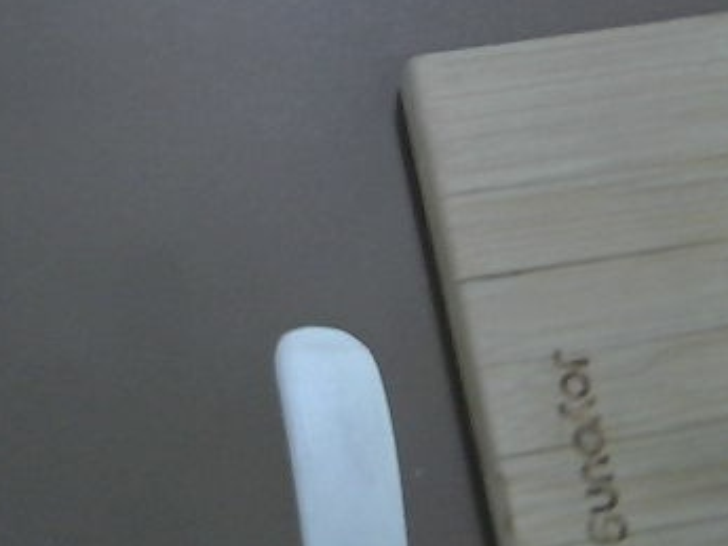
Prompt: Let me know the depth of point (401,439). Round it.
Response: approx. 10 in

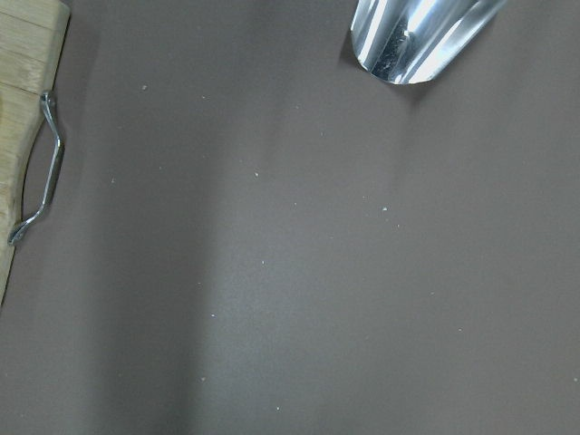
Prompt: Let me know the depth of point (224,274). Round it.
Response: approx. 13 in

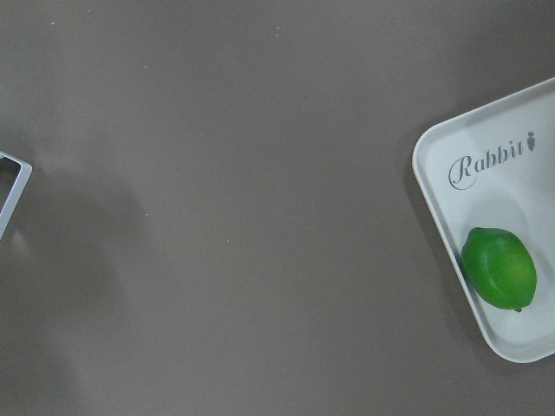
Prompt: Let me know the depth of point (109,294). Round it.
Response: approx. 14 in

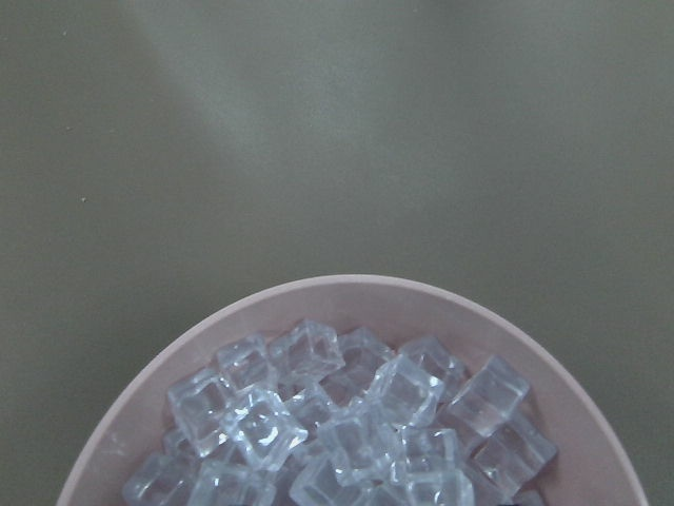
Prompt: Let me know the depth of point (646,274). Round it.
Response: approx. 12 in

